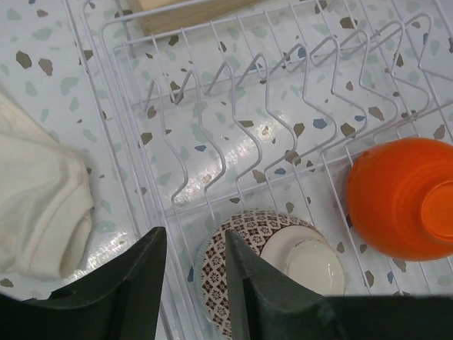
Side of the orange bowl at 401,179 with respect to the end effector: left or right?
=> From what I can see, right.
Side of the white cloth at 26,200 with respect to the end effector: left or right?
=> From what I can see, left.
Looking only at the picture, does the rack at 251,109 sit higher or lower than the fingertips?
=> In the picture, the rack at 251,109 appears higher than the fingertips.
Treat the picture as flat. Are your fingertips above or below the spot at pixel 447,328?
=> In the picture, the fingertips are above the spot at pixel 447,328.
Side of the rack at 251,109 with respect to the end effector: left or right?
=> From what I can see, right.
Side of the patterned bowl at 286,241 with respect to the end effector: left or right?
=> From what I can see, right.
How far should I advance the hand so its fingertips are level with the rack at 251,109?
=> The rack at 251,109 is 19.0 cm ahead.
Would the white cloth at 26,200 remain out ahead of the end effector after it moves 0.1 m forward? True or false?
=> false
